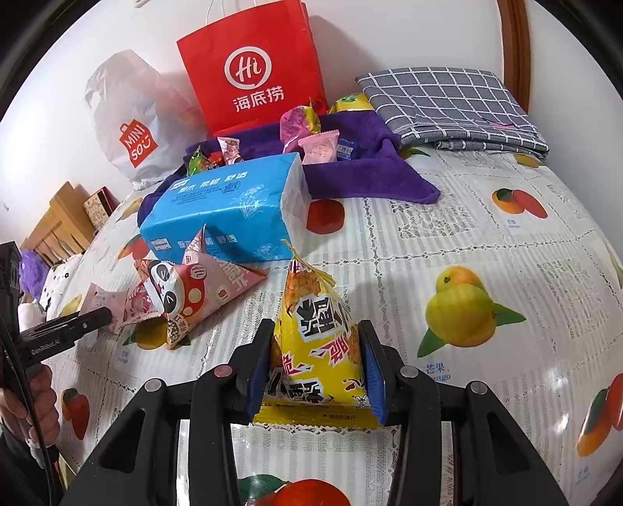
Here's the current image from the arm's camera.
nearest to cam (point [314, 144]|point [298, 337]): point [298, 337]
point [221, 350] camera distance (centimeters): 15
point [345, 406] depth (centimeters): 9
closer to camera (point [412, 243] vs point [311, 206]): point [412, 243]
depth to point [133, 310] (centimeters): 17
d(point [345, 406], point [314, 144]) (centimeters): 27
